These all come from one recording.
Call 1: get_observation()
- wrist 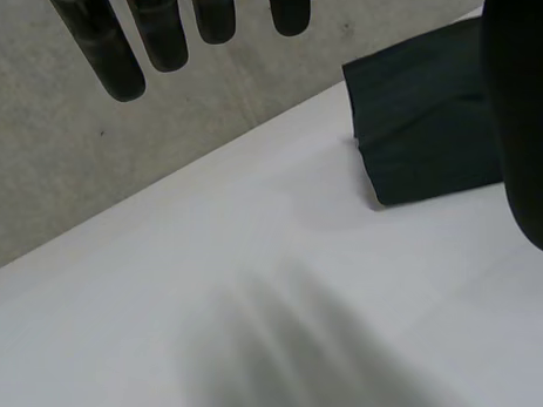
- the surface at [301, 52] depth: 732 millimetres.
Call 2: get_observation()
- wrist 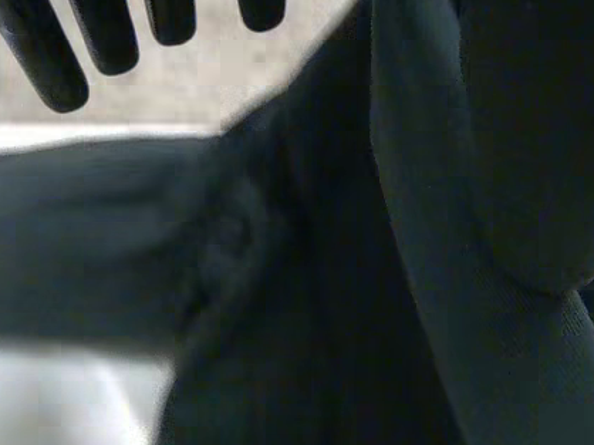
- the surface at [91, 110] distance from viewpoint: 696 millimetres.
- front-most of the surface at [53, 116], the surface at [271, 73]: The surface at [53, 116].
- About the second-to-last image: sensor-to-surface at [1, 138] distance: 623 millimetres.
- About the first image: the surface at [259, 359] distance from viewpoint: 259 millimetres.
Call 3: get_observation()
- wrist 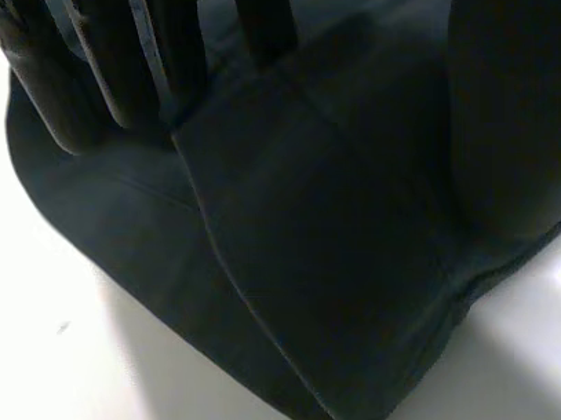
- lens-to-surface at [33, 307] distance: 183 millimetres.
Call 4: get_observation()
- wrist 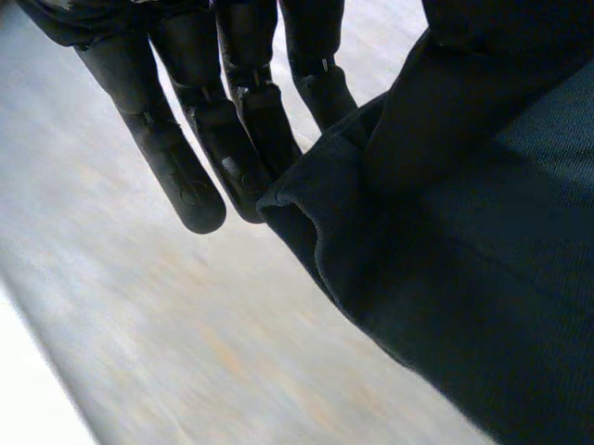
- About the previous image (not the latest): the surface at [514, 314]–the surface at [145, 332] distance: 100 millimetres.
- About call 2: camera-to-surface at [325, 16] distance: 856 millimetres.
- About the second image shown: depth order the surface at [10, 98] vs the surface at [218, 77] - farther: The surface at [218, 77].
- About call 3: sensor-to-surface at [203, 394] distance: 138 millimetres.
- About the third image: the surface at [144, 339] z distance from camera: 156 millimetres.
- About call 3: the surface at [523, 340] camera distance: 131 millimetres.
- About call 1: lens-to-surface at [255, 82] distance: 719 millimetres.
